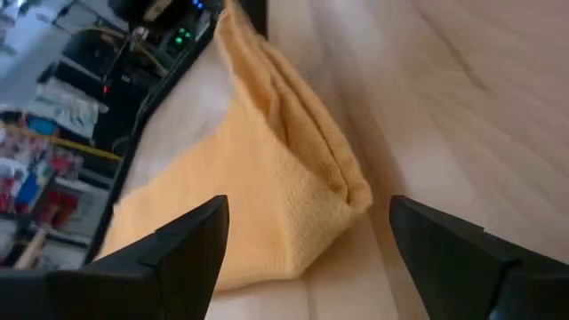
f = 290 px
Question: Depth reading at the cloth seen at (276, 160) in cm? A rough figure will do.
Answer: 15

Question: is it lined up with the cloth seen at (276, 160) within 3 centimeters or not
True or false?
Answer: true

